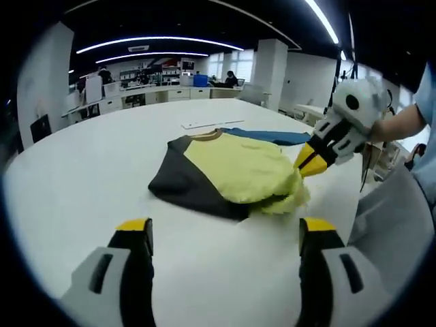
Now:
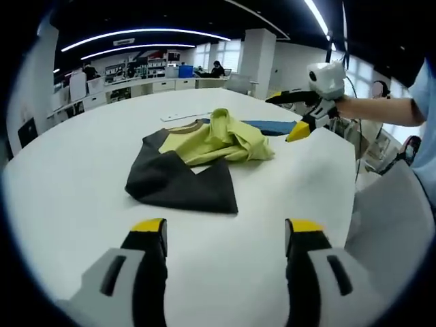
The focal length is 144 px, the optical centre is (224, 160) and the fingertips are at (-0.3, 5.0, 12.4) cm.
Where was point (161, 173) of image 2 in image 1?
[185, 175]
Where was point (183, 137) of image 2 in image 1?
[205, 144]
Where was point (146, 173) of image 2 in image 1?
[172, 175]
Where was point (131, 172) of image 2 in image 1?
[157, 173]
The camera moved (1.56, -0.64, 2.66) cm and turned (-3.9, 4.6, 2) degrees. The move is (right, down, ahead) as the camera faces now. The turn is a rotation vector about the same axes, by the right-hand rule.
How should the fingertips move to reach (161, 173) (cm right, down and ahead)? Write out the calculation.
In image 1: (185, 175)
Lens distortion: too large to triangulate
Depth ≈ 22.4 cm
Right of the camera ≈ -10.6 cm
Down from the camera ≈ 2.1 cm
Offset = (right, down, depth) - fingertips = (-10.6, 2.1, 22.4) - (-0.3, 5.0, 12.4) = (-10.3, -2.9, 10.0) cm
Is that point where the fingertips would close? no
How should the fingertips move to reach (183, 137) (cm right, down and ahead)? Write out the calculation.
In image 1: (205, 144)
Lens distortion: small
Without the rotation = (205, 144) rotated by (3.9, -4.6, -2) degrees = (192, 135)
Disparity in x = 192 - 183 = 9 px, too small to triangulate
Depth ≈ 34.9 cm
Right of the camera ≈ -10.3 cm
Down from the camera ≈ -5.9 cm
Offset = (right, down, depth) - fingertips = (-10.3, -5.9, 34.9) - (-0.3, 5.0, 12.4) = (-10.0, -10.9, 22.5) cm
Is that point where the fingertips would close? no
